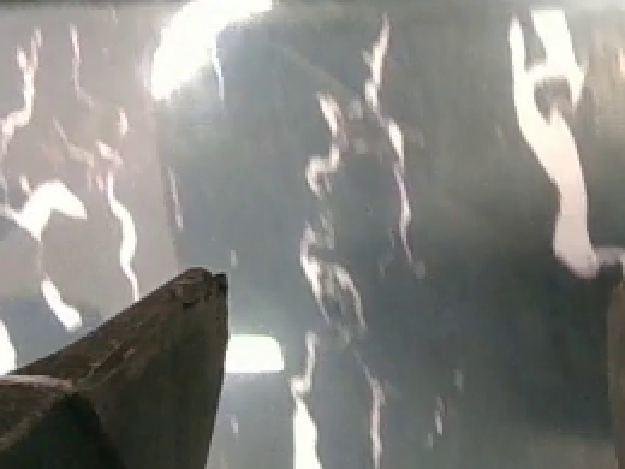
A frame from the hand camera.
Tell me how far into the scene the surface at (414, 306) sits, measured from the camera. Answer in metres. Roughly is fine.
0.19 metres
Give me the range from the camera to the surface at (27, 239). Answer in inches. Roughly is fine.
9 inches
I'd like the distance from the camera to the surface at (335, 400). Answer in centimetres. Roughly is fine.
20 centimetres
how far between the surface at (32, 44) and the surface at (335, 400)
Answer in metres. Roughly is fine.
0.10 metres
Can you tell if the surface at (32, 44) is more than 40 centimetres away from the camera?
No
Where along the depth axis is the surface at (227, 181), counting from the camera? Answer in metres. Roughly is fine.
0.21 metres
